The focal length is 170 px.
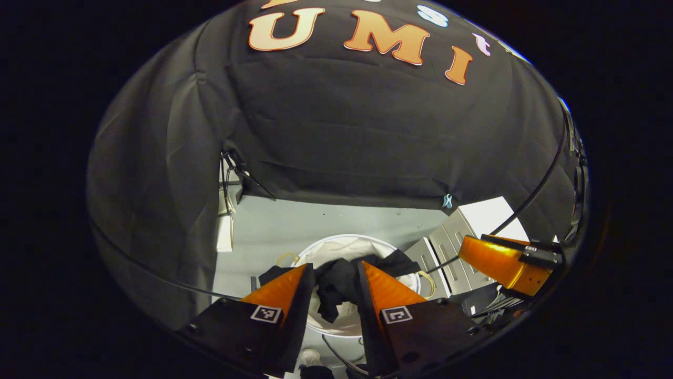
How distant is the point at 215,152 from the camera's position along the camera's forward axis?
638mm

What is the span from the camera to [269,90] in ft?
1.795

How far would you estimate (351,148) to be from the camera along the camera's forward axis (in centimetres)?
84.6

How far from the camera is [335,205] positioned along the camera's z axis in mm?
1145

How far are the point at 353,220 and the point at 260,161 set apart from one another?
0.714 meters

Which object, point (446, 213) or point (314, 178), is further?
point (446, 213)

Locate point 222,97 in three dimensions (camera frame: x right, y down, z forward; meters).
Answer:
(-0.501, -0.472, 0.503)

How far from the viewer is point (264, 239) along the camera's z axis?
83.2 centimetres

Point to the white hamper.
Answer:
(336,247)

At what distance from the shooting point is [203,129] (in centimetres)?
51.7

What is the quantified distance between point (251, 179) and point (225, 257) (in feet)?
1.767

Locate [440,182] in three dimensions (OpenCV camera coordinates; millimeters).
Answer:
(769, -74, 1064)

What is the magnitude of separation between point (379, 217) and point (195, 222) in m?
1.134

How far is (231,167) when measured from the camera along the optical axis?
78.9 centimetres

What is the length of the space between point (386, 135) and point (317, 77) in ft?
1.493

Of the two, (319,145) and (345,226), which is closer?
(319,145)

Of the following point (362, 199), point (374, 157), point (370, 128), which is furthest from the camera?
point (362, 199)

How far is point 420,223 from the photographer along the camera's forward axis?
1225 millimetres
